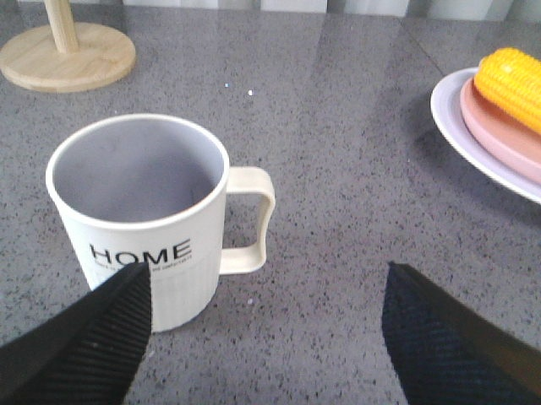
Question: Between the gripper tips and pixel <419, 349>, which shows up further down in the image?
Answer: pixel <419, 349>

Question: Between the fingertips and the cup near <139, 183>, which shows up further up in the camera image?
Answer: the cup near <139, 183>

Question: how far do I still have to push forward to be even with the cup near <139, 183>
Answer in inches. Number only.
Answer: 5.6

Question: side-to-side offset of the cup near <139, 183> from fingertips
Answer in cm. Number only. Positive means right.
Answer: -8.2

